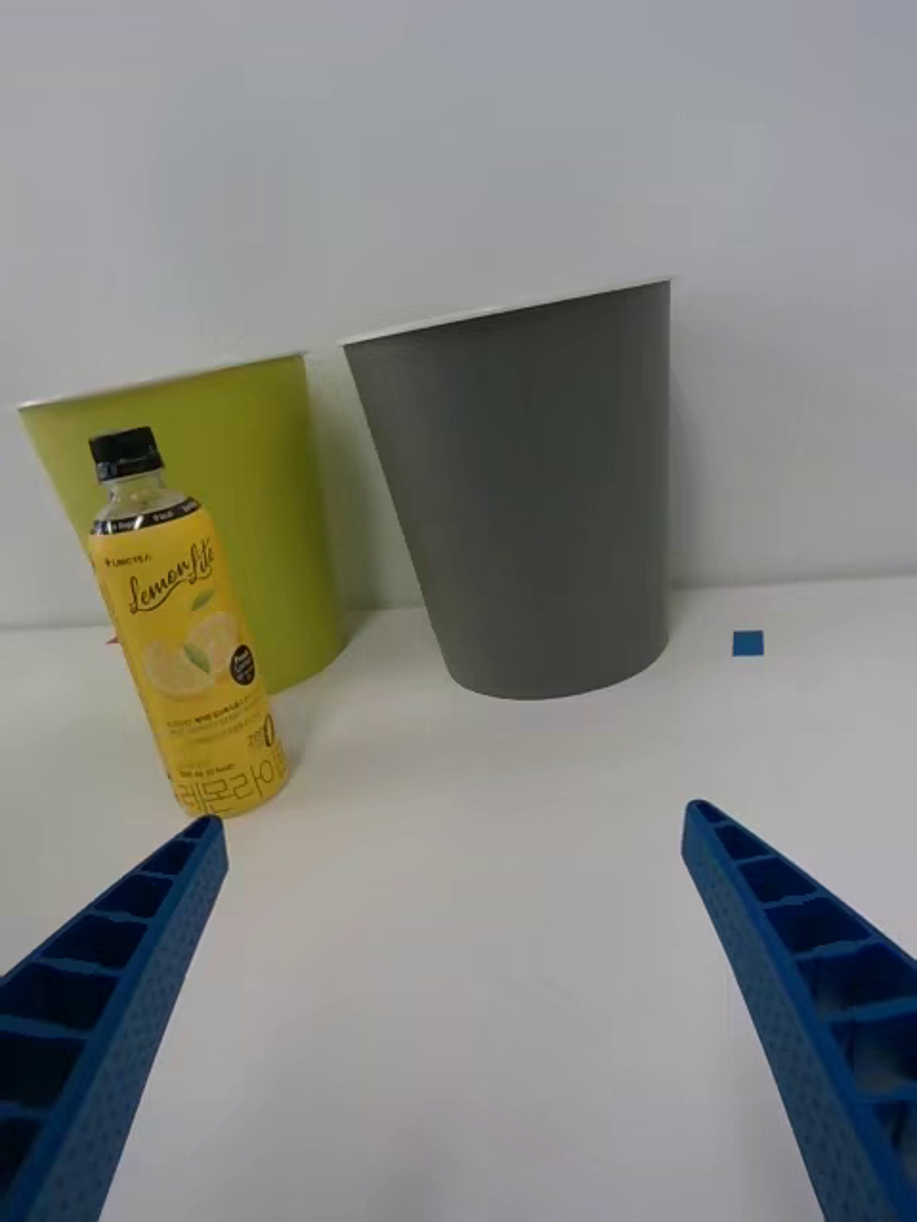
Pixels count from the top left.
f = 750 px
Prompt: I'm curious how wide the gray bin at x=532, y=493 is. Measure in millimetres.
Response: 169

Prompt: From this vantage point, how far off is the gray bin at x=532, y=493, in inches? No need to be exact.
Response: 16

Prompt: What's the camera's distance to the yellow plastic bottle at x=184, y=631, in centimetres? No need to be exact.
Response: 37

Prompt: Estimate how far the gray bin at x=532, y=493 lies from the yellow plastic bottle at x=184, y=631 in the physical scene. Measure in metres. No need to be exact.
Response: 0.20

